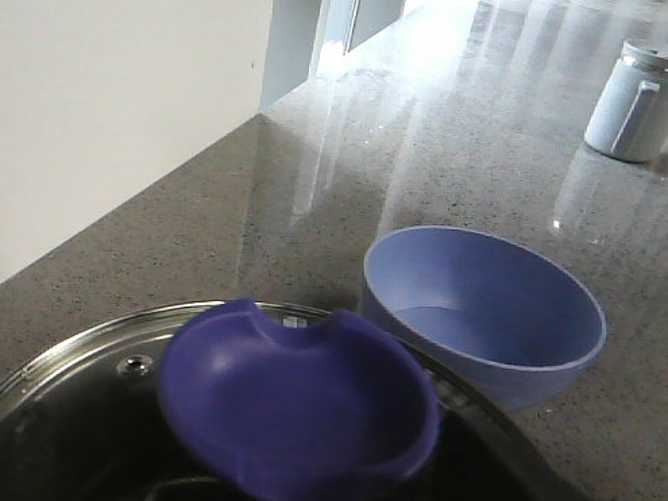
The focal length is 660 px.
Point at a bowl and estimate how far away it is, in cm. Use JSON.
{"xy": [487, 312], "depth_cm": 49.1}
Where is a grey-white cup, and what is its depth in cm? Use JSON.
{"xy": [636, 95], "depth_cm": 78.1}
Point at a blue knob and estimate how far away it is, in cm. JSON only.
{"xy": [298, 397], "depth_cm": 15.4}
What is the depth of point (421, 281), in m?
0.493
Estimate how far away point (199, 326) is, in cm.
16.0
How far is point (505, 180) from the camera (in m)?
0.737
